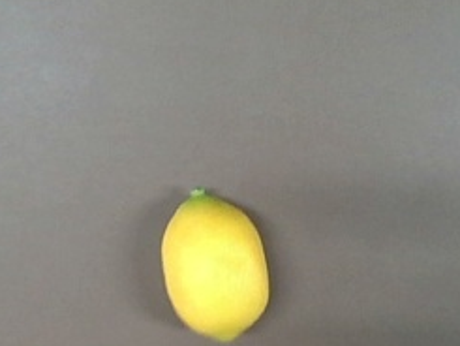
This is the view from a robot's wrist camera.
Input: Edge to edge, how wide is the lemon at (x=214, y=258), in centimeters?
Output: 6
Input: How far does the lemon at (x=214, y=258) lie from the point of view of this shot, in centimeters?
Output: 42
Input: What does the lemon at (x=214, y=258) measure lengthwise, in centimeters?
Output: 10
